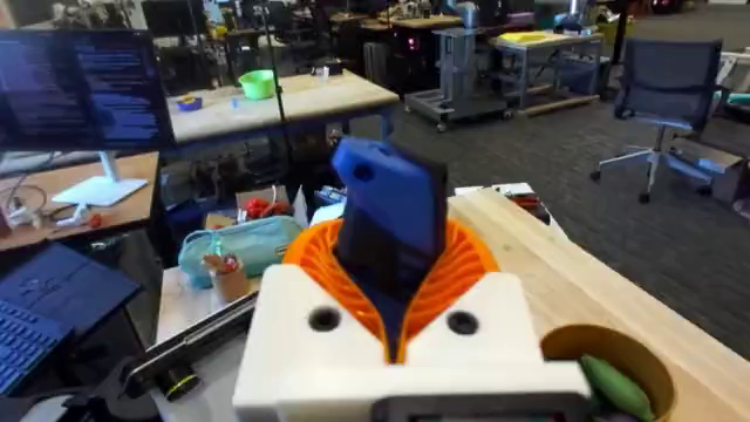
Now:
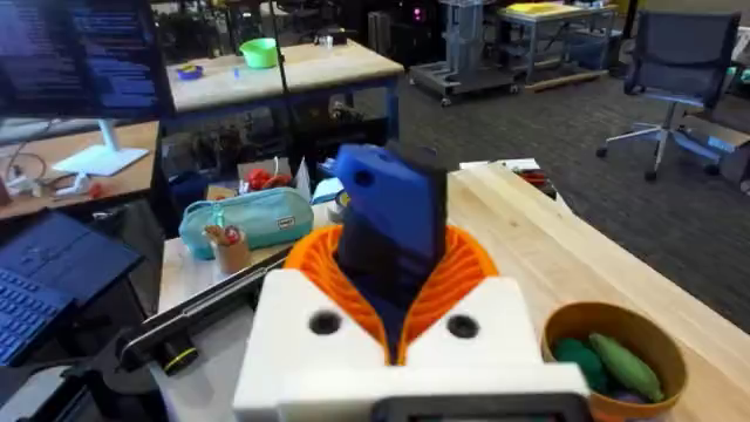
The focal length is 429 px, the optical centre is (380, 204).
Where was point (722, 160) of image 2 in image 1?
[713, 180]
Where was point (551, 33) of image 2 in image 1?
[541, 60]
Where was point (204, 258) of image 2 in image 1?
[203, 287]
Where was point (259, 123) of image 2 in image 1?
[257, 152]
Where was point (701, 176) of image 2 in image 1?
[694, 197]
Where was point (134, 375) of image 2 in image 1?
[137, 402]
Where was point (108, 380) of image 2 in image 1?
[112, 407]
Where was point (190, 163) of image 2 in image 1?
[188, 192]
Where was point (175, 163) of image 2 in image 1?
[173, 192]
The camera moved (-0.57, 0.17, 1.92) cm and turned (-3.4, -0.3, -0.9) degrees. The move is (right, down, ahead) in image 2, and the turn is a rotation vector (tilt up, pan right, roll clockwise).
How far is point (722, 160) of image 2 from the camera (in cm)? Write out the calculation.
In image 1: (713, 180)
Lens distortion: small
Corrected for the turn = (713, 180) rotated by (3.4, 0.3, 0.9) degrees = (719, 160)
Parallax in x = 719 − 722 = -3 px, too small to triangulate
Depth by eye ≈ 257.6 cm
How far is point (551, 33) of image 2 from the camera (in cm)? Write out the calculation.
In image 1: (541, 60)
Lens distortion: small
Corrected for the turn = (541, 60) rotated by (3.4, 0.3, 0.9) degrees = (550, 33)
Parallax in x = 550 − 551 = -1 px, too small to triangulate
Depth by eye ≈ 458.2 cm
